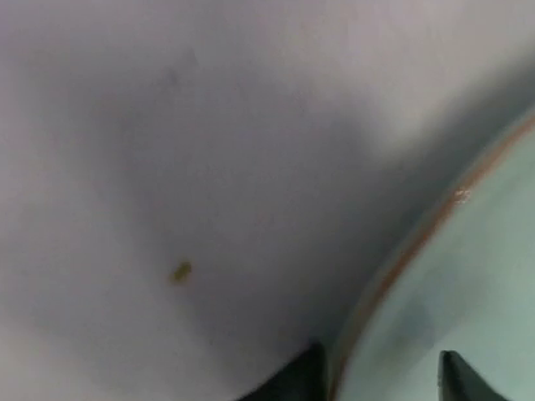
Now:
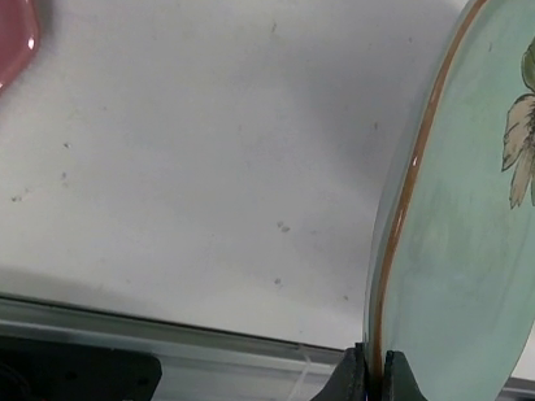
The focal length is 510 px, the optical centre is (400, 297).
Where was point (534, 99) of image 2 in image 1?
moved
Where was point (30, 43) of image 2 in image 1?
out of view
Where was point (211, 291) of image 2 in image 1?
out of view
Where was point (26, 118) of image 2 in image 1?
out of view
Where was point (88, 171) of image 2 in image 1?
out of view
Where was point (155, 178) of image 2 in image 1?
out of view
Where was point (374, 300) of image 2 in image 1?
moved
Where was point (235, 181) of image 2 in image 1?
out of view
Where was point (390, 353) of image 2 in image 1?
on the gripper
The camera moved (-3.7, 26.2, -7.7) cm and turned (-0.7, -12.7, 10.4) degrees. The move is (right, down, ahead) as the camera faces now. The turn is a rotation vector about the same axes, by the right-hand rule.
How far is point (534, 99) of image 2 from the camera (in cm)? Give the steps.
In image 1: it moved, so can't triangulate
Estimated depth ≈ 20.9 cm
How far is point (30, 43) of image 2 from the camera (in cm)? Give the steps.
In image 1: out of view, so can't triangulate
Estimated depth ≈ 19.8 cm
